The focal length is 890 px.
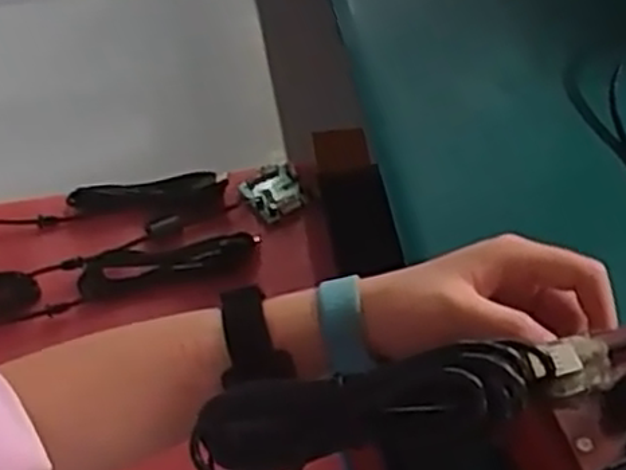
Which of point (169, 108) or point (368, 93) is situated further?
point (169, 108)

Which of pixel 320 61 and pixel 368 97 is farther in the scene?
pixel 320 61

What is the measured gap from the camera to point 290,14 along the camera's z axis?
1042 mm

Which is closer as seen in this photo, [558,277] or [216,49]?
[558,277]

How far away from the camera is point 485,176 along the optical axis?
69.7 cm

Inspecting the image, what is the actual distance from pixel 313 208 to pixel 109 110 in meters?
0.328

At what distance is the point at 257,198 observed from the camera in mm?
813

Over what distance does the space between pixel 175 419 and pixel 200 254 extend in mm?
338

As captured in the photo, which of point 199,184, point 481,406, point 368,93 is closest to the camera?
point 481,406

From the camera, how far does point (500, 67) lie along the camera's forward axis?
0.651 meters

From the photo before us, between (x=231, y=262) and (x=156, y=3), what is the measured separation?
415 millimetres

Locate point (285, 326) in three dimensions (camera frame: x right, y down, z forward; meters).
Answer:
(-0.014, 0.045, 0.439)

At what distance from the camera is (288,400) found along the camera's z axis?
381mm

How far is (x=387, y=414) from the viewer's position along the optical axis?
14.44 inches

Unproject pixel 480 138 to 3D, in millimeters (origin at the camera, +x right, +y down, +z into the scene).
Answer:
(128, -73, 682)

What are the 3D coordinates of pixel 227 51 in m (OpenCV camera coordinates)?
(-0.099, -0.213, 1.026)

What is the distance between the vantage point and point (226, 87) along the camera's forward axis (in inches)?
40.18

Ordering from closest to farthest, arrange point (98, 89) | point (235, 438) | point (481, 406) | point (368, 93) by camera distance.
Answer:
1. point (481, 406)
2. point (235, 438)
3. point (368, 93)
4. point (98, 89)

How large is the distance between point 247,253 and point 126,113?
32.5 cm

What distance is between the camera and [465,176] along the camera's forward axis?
2.300ft

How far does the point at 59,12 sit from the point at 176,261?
0.421 metres

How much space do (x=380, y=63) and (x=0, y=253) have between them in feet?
1.233

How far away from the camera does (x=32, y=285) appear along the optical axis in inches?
29.47
